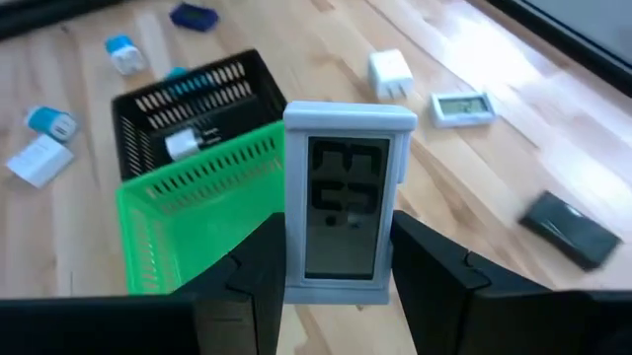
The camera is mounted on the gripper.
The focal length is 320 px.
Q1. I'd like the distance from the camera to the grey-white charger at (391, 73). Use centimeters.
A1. Around 34.3 cm.

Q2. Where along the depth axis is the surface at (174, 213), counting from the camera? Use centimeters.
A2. 29.6 cm from the camera.

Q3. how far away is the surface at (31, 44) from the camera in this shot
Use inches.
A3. Its depth is about 18.4 in.

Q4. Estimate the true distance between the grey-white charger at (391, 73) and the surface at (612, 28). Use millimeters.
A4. ~291 mm

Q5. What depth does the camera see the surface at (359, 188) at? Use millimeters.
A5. Estimated at 91 mm.

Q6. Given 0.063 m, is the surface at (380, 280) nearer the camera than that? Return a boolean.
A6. false

